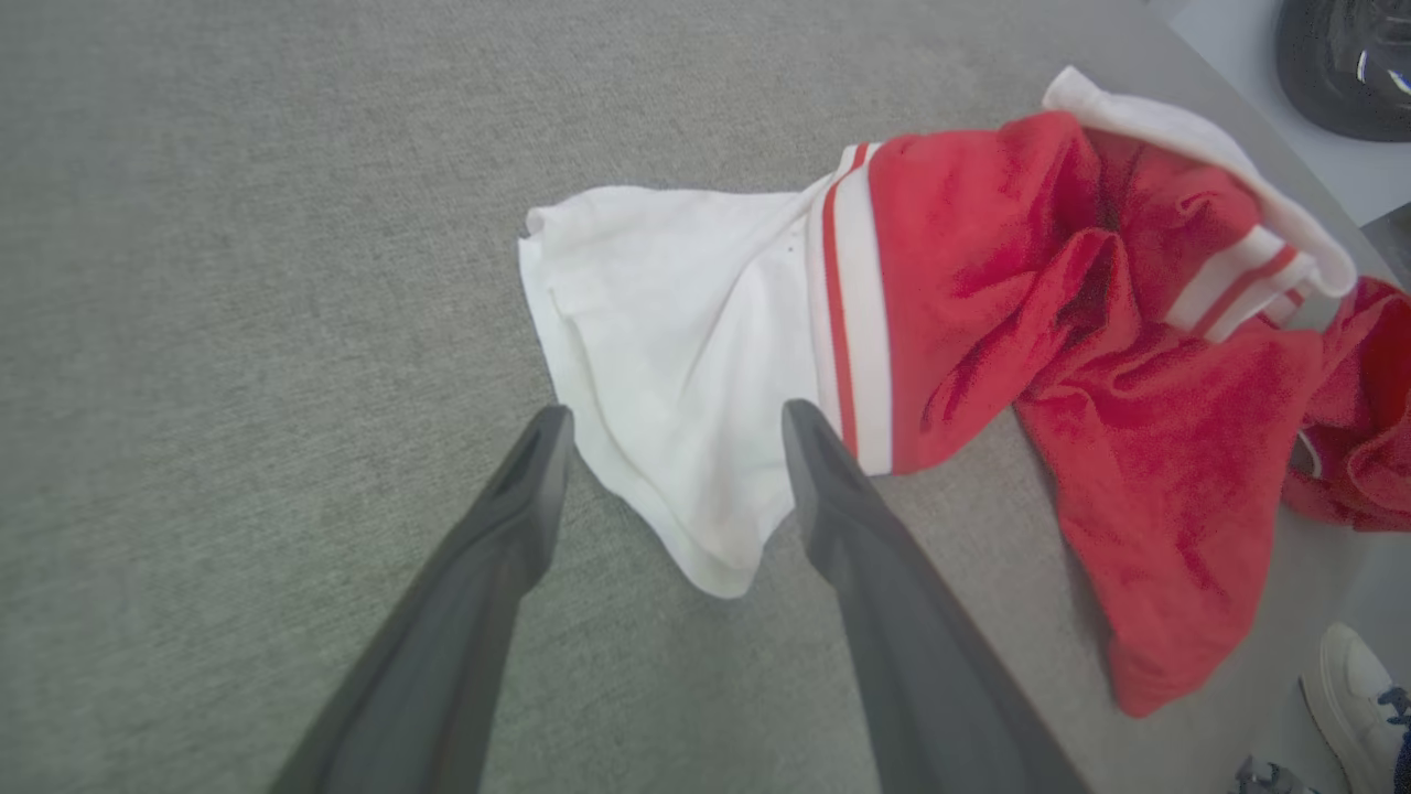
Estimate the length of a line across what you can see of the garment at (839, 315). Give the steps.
Real size: about 24.9 cm
Opposite edges: (529, 227), (1291, 445)
Size in pixels = sqrt((1291 - 529)^2 + (445 - 227)^2) = 793 px
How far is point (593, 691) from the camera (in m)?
0.12
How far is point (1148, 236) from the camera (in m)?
0.15
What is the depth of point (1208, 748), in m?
0.16
